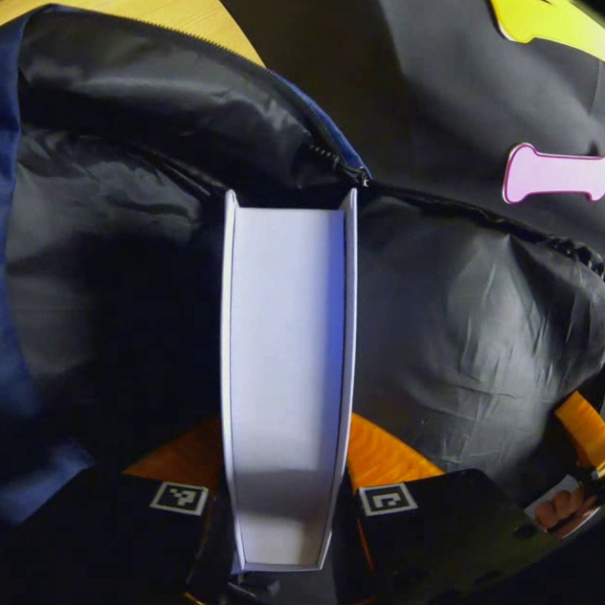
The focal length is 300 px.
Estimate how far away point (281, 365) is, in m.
0.089
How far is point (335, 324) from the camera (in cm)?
9.0
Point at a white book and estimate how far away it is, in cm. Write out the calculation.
Location: (286, 337)
Opposite edges: (221, 380), (353, 382)
Apparent span = sqrt((353 - 221)^2 + (382 - 380)^2) = 132 px
Real span: about 4.0 cm
Depth = focal length * real span / apparent span = 300 * 4.0 / 132 = 9.1 cm
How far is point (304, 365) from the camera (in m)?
0.089
